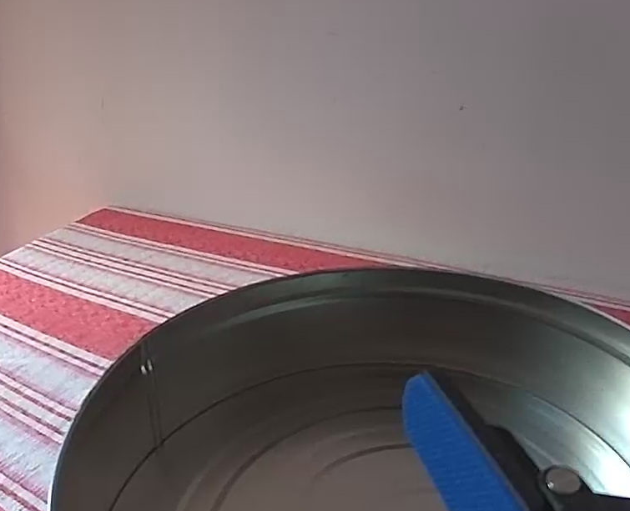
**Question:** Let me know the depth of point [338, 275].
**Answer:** 0.272 m

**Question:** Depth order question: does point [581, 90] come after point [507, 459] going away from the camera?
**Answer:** Yes

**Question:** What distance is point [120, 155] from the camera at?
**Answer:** 0.514 m

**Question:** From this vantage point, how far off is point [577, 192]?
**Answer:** 0.404 m

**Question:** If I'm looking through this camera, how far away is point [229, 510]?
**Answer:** 0.196 m

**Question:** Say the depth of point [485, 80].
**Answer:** 0.391 m

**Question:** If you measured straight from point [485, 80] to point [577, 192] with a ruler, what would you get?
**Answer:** 0.126 m

